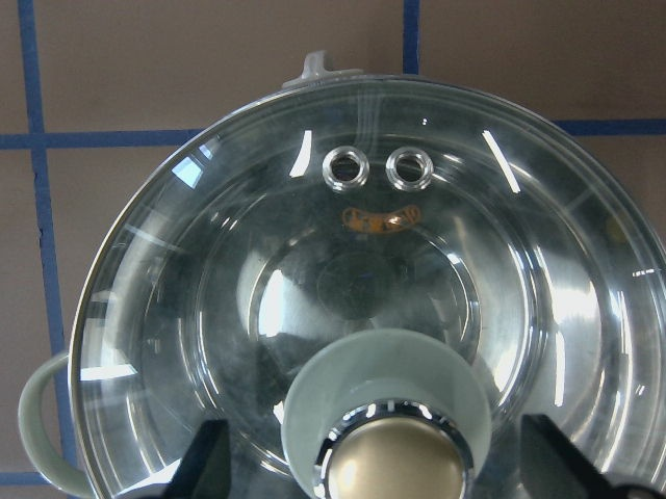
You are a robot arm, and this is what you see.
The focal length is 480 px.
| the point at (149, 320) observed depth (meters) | 0.204 |
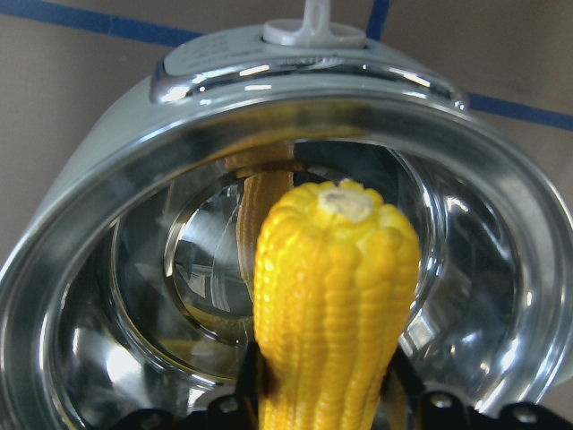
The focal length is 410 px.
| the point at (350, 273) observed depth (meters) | 0.119 |
